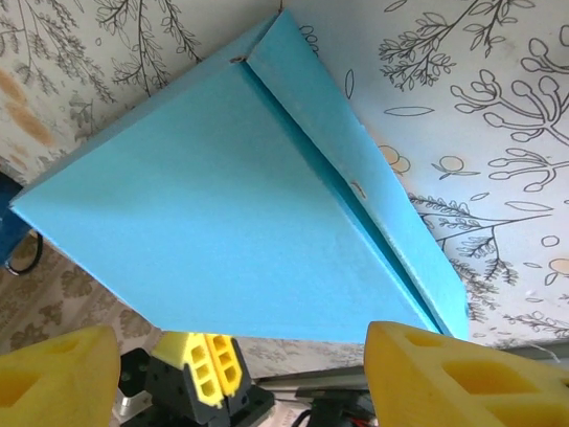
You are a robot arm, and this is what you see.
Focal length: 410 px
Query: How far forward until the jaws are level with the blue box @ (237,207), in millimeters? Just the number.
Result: 56
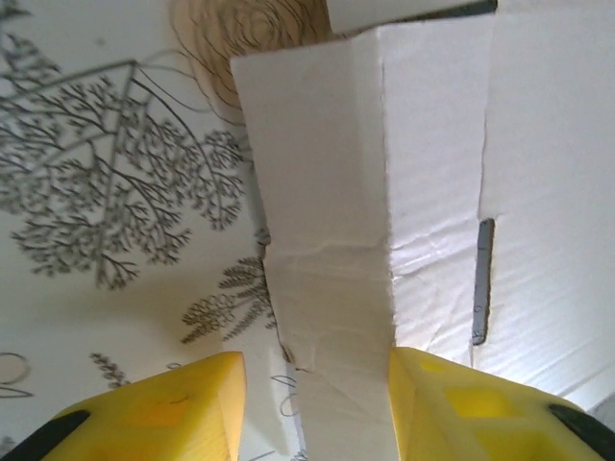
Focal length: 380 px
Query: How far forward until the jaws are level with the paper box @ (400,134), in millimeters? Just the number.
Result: 8
